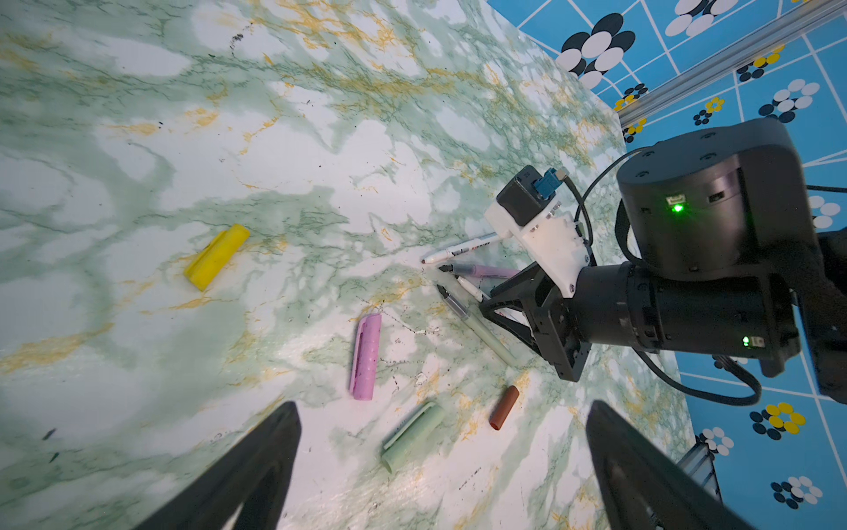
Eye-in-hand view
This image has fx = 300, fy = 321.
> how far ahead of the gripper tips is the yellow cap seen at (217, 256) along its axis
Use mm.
Roughly 95 millimeters.
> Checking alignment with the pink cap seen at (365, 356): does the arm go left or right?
Left.
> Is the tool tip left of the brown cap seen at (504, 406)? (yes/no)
Yes.
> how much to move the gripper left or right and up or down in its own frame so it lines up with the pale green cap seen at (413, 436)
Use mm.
Left 18 millimeters, down 133 millimeters.
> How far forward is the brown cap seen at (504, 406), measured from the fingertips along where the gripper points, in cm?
Roughly 13.1 centimeters.
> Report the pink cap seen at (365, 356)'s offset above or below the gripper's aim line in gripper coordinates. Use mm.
Down 76 millimeters.
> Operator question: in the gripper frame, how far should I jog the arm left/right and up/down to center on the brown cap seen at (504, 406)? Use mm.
Right 66 millimeters, down 171 millimeters.
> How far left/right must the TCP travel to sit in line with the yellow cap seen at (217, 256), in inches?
Left 5.2 inches.
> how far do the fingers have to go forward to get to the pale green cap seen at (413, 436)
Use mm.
Roughly 79 millimeters.
